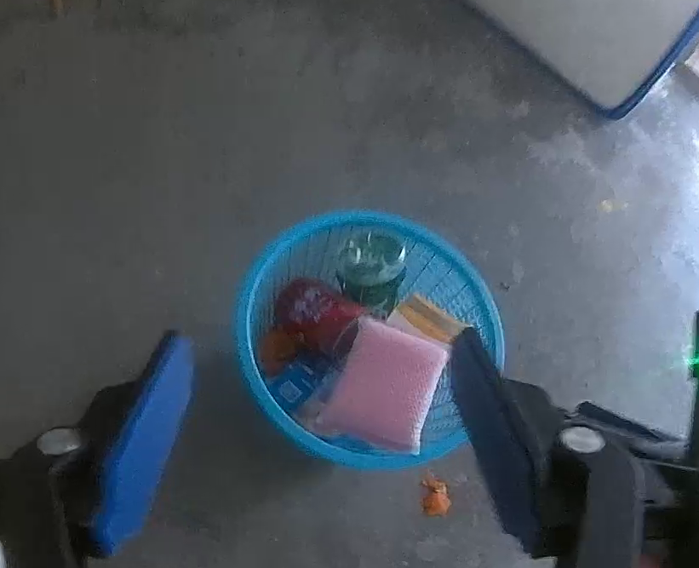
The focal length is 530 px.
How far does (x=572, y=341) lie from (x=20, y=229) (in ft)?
2.808

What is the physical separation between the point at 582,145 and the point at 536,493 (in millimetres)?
1116

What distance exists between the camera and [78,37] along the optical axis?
81.2cm

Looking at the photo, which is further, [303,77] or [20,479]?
[303,77]

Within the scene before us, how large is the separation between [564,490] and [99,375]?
62.0 cm

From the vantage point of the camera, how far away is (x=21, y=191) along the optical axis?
0.659 meters

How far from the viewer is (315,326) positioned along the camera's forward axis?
1.623ft

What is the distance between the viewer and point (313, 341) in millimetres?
495

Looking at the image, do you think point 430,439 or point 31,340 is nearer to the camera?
point 430,439

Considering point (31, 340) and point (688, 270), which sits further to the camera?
point (688, 270)

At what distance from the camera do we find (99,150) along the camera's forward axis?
72.5 cm

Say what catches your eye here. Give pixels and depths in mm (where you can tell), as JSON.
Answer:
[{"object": "small orange scrap", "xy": [435, 496], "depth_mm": 624}, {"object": "basket", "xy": [260, 351]}]

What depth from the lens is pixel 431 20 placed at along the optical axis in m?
1.097

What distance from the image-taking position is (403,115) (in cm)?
91.9

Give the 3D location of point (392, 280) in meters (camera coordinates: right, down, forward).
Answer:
(0.041, -0.003, 0.501)

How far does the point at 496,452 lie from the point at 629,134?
1.267 m

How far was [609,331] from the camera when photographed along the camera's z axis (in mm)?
821

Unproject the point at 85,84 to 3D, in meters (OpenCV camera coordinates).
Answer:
(-0.455, -0.332, 0.771)
